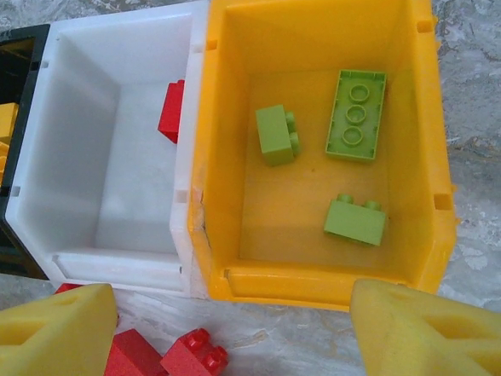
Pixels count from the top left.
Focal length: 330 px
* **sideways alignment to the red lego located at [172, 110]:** left by 42 millimetres
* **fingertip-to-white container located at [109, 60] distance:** 229 millimetres
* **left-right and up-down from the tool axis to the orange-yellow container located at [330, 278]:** right by 53 millimetres / down by 55 millimetres
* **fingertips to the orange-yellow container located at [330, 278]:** 101 millimetres
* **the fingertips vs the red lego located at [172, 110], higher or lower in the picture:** lower
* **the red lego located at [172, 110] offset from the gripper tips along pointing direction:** 170 millimetres
